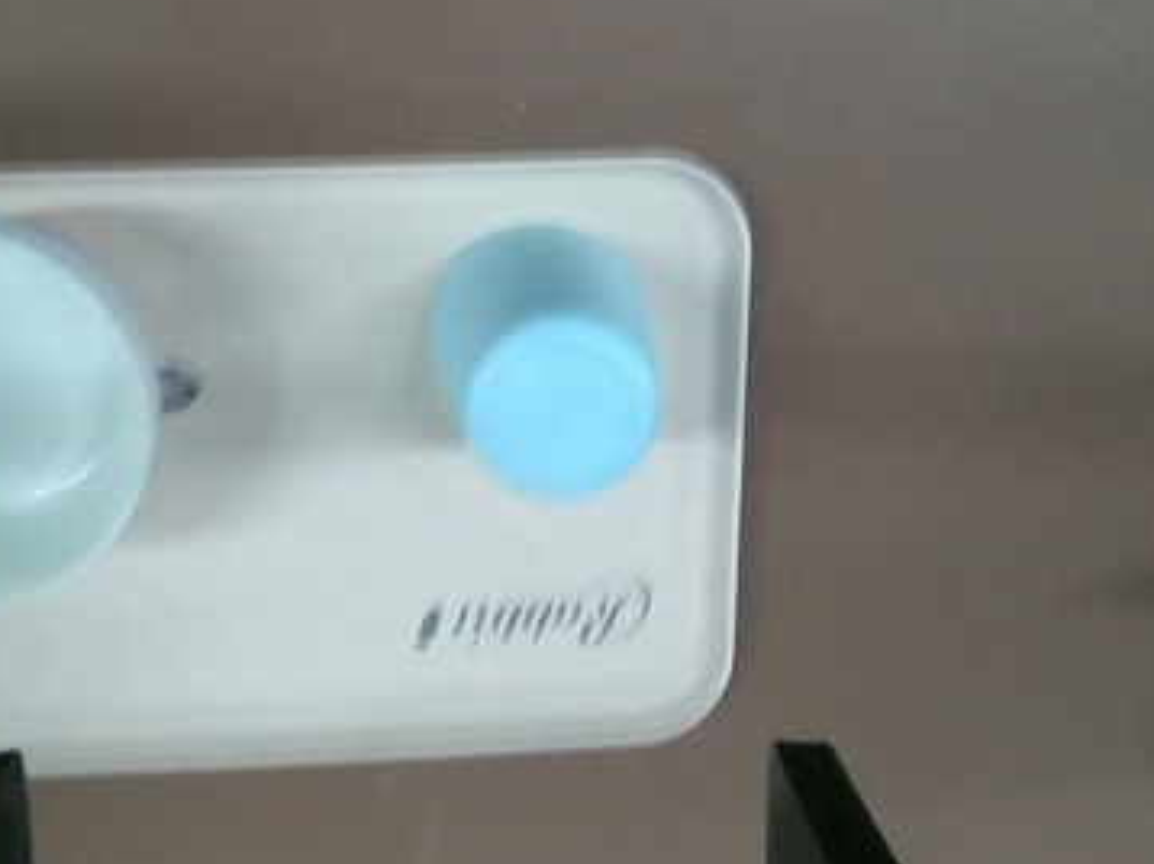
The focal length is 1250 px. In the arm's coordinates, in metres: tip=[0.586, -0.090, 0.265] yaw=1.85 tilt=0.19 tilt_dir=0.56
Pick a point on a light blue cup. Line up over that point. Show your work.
Light blue cup: pixel (543, 346)
Going straight down, the gripper lands at: (409, 266)
Error right in the picture ≈ 0.036 m
Error up in the picture ≈ -0.001 m
Picture right, in the arm's axes = (cos(yaw), sin(yaw)) = (cos(1.85), sin(1.85)) = (-0.276, 0.961)
Picture up, in the arm's axes = (-sin(yaw), cos(yaw)) = (-0.961, -0.276)
Move = error right * picture right + error up * picture up = 0.036 * (-0.276, 0.961) + (-0.001) * (-0.961, -0.276) = (-0.009, 0.035) m
Goal = tip + move = (0.586, -0.090) + (-0.009, 0.035) = (0.577, -0.055) m
Distance to move = sqrt((-0.009)^2 + 0.035^2) = 0.036 m
Lined up before moving (within 0.02 m)? 0.036 >= 0.02, so no
